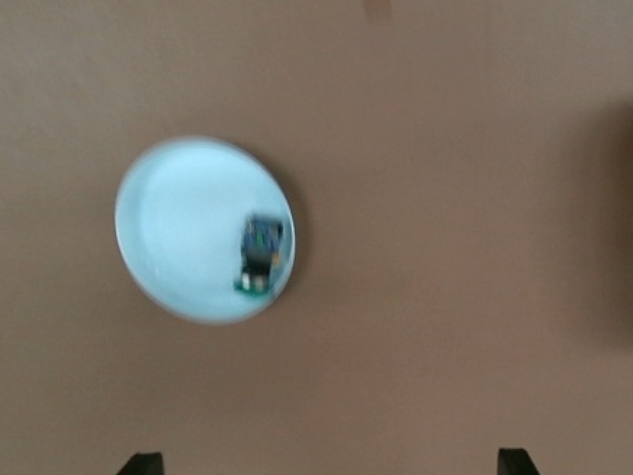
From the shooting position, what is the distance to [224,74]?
543mm

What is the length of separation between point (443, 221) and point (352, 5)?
21.7 centimetres

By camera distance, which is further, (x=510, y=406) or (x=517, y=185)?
(x=510, y=406)

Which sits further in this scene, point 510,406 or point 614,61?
point 510,406

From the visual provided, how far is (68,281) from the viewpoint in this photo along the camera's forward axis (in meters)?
0.640

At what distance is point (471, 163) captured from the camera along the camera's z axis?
1.717ft

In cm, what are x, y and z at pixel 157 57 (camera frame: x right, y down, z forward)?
(-14.9, -17.0, 55.0)

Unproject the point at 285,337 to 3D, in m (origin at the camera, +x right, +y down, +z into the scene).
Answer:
(-0.032, 0.108, 0.613)

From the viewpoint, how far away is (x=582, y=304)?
54.1cm

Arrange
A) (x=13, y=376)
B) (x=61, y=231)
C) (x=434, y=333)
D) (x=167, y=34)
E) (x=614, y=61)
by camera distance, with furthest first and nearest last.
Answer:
(x=13, y=376) → (x=61, y=231) → (x=434, y=333) → (x=167, y=34) → (x=614, y=61)

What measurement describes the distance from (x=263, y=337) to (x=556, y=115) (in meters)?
0.373

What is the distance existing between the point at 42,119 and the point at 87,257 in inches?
5.80

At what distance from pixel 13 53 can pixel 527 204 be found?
0.519 m

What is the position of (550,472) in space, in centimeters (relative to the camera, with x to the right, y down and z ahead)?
(26.3, 26.4, 60.1)

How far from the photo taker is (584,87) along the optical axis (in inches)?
19.08

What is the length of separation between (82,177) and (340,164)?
0.269 m

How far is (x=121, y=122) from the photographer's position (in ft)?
1.891

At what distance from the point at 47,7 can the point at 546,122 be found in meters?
0.480

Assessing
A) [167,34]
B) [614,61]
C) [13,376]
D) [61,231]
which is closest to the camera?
[614,61]

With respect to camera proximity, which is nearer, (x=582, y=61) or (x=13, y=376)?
(x=582, y=61)

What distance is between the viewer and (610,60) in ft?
1.555

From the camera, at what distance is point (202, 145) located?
0.557 meters

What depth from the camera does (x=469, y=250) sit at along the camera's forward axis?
547mm
